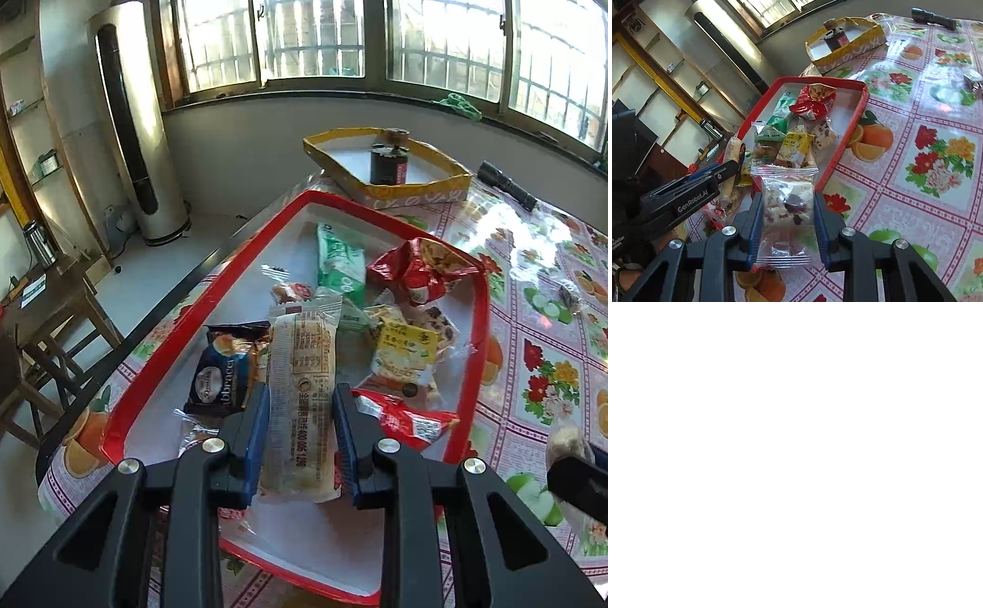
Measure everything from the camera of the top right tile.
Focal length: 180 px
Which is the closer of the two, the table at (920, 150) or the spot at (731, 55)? table at (920, 150)
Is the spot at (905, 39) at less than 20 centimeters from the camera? no
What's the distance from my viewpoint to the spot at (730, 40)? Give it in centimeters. 149.8
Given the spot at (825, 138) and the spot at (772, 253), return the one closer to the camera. spot at (772, 253)
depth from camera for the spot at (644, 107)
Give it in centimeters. 138.2
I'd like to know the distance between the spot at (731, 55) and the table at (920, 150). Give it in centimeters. 193.3
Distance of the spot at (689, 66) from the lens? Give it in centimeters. 158.3
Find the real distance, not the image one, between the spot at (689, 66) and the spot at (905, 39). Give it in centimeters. 205.8
